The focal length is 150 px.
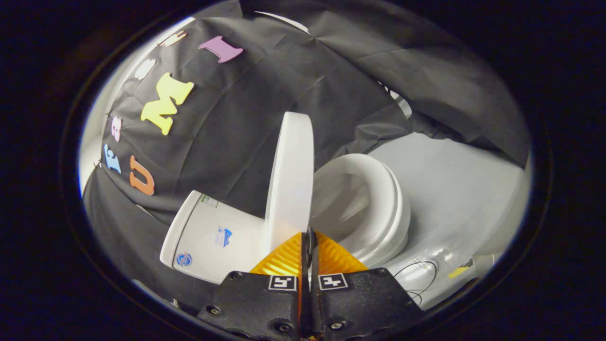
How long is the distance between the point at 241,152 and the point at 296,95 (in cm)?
52.2

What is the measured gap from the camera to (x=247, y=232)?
1.591 feet

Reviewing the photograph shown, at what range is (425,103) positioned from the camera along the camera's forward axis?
427 mm

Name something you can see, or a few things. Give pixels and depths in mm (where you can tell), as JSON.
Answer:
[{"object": "white ring-shaped toilet seat", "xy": [378, 208]}, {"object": "white ceramic cistern", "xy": [208, 234], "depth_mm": 362}, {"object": "white oval plastic toilet lid", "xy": [290, 175]}, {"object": "black cloth wall", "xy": [245, 128], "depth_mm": 819}]

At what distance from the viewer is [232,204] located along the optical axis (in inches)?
41.02

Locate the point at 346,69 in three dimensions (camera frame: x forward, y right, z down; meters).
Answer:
(0.646, 0.224, -0.667)

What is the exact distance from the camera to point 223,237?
0.40 meters

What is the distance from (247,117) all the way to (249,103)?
0.326 feet

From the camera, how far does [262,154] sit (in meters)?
0.94

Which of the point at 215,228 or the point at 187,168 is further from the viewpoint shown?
the point at 187,168

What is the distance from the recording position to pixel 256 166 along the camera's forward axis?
3.168 feet

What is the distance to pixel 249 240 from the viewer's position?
458 mm

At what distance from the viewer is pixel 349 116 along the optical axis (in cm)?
87.1

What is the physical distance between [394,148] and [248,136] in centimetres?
88.2

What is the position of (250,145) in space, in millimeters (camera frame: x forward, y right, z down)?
(886, -350, -191)

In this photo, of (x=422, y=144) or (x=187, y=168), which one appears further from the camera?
(x=187, y=168)

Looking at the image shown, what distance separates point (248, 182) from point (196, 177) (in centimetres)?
39.3

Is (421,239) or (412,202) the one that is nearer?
(421,239)
